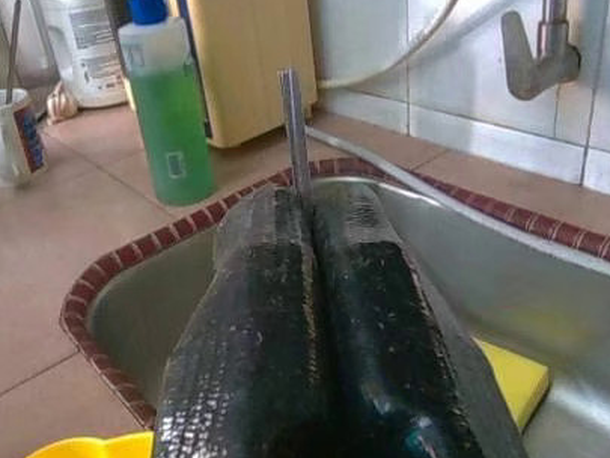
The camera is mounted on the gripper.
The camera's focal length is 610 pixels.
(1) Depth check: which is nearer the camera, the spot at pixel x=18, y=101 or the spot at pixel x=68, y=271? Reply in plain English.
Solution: The spot at pixel x=68, y=271 is in front.
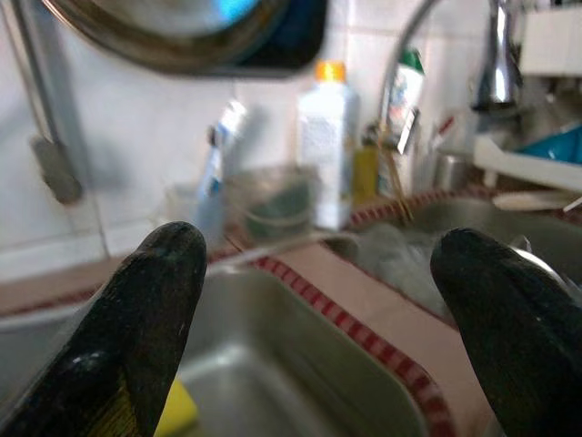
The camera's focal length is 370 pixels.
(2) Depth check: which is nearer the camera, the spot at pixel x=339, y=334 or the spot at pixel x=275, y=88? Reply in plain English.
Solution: The spot at pixel x=339, y=334 is in front.
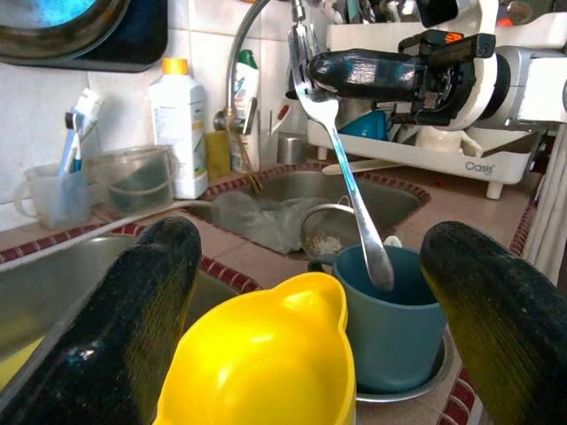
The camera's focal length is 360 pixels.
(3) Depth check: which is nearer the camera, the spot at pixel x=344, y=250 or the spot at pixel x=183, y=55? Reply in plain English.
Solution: The spot at pixel x=344, y=250 is in front.
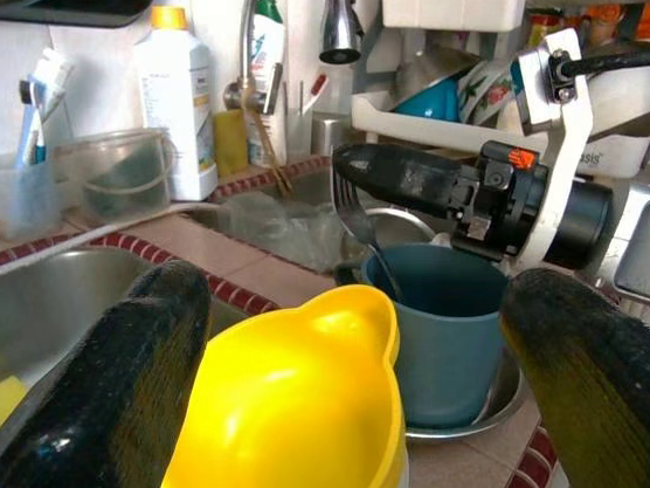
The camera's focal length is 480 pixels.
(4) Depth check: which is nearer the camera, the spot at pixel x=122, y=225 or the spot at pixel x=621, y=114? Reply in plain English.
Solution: The spot at pixel x=122, y=225 is in front.
